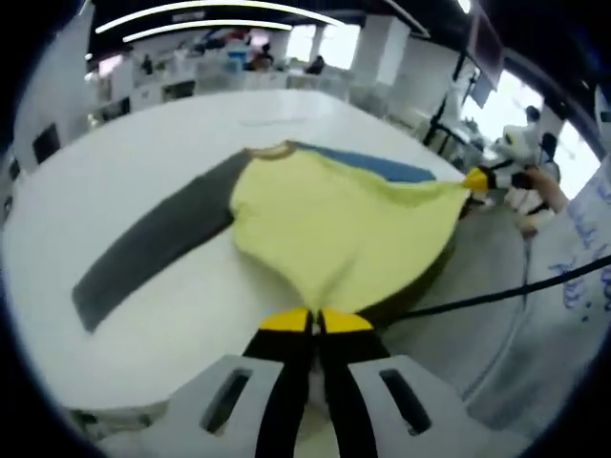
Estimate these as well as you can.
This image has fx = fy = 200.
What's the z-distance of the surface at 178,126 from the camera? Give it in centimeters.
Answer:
Somewhere near 50.5 cm.
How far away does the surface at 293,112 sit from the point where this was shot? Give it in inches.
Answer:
I'd estimate 28.7 in.
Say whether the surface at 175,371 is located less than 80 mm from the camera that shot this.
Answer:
no
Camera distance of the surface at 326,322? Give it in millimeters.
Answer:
It's roughly 98 mm from the lens.
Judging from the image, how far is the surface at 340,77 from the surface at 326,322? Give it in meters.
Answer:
Close to 3.012 m.
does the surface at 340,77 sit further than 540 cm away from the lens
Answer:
no
